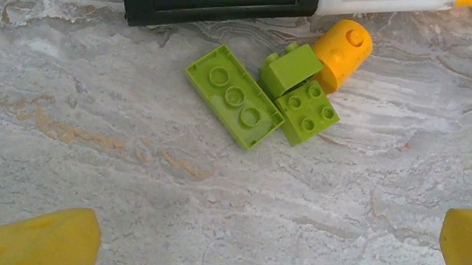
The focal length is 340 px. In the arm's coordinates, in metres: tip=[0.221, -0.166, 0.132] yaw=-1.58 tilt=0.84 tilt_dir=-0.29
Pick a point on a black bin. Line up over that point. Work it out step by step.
Black bin: pixel (217, 1)
Spot straight below the gripper: (210, 226)
Error right in the image ≈ -0.008 m (measured in the arm's xy plane; from this camera angle, the point appears right of the landing spot)
Error up in the image ≈ 0.127 m
Image right, in the arm's axes = (cos(yaw), sin(yaw)) = (cos(-1.58), sin(-1.58)) = (-0.009, -1.000)
Image up, in the arm's axes = (-sin(yaw), cos(yaw)) = (1.000, -0.009)
Move = error right × image right + error up × image up = -0.008 × (-0.009, -1.000) + 0.127 × (1.000, -0.009) = (0.127, 0.007) m
Goal = tip + move = (0.221, -0.166) + (0.127, 0.007) = (0.348, -0.159) m
Distance to move = √(0.127² + 0.007²) = 0.127 m
Already lined up (within 0.02 m)? 0.127 ≥ 0.02, so no
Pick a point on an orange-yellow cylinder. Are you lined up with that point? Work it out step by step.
Orange-yellow cylinder: pixel (343, 51)
Spot straight below the gripper: (210, 226)
Error right in the image ≈ 0.077 m
Error up in the image ≈ 0.108 m
Image right, in the arm's axes = (cos(yaw), sin(yaw)) = (cos(-1.58), sin(-1.58)) = (-0.009, -1.000)
Image up, in the arm's axes = (-sin(yaw), cos(yaw)) = (1.000, -0.009)
Move = error right × image right + error up × image up = 0.077 × (-0.009, -1.000) + 0.108 × (1.000, -0.009) = (0.107, -0.078) m
Goal = tip + move = (0.221, -0.166) + (0.107, -0.078) = (0.328, -0.244) m
Distance to move = √(0.107² + (-0.078)²) = 0.132 m
Lined up (within 0.02 m)? 0.132 ≥ 0.02, so no
